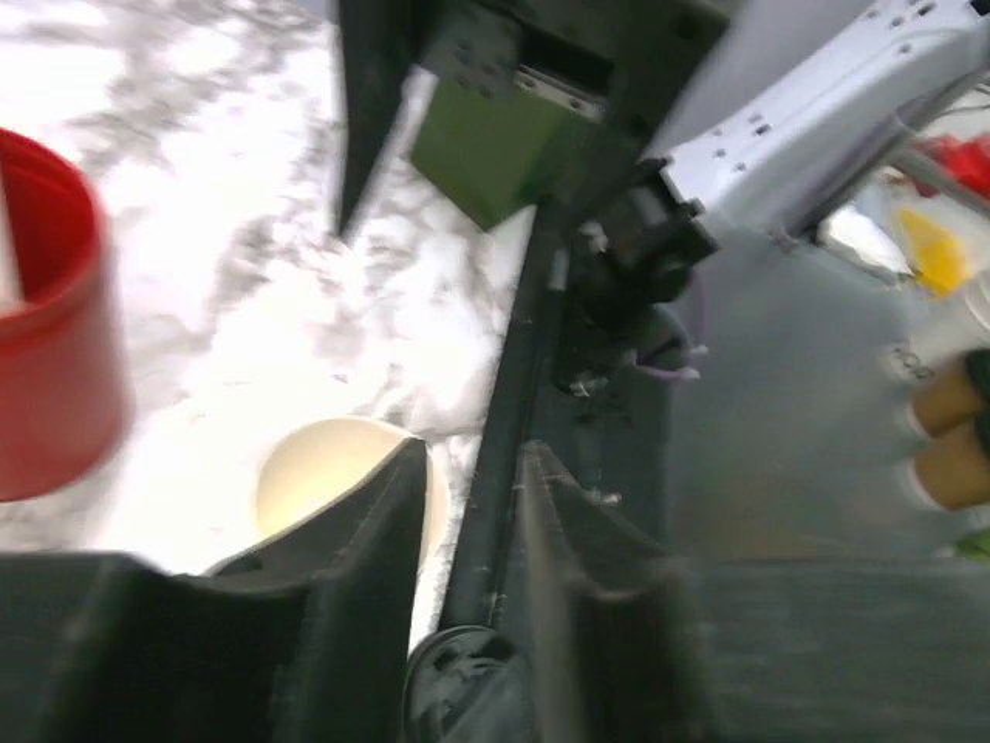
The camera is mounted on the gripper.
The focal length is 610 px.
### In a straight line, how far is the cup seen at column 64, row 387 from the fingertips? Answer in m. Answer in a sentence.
Right now, the cup seen at column 64, row 387 is 0.22 m from the gripper tips.

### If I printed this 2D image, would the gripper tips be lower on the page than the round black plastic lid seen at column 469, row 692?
No.

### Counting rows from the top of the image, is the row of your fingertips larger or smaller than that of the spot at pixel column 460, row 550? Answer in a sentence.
The row number is smaller for the fingertips.

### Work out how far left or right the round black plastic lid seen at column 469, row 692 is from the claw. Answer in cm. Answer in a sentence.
Centering the tool tip on the round black plastic lid seen at column 469, row 692 calls for a sideways translation of 1 cm to the left.

